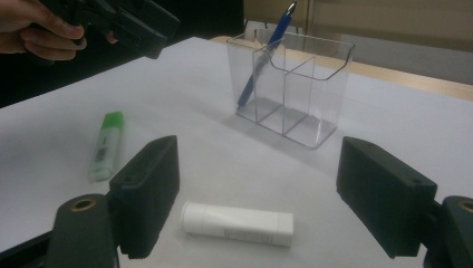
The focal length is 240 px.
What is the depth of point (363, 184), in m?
0.085
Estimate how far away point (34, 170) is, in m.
0.284
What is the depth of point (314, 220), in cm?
20.7
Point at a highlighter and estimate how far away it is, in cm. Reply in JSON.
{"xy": [100, 170], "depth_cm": 25.6}
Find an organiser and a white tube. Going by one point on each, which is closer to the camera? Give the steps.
Organiser: at (289, 73), depth ≈ 23.7 cm
White tube: at (251, 226), depth ≈ 18.5 cm
Depths: 18.5 < 23.7
Answer: white tube
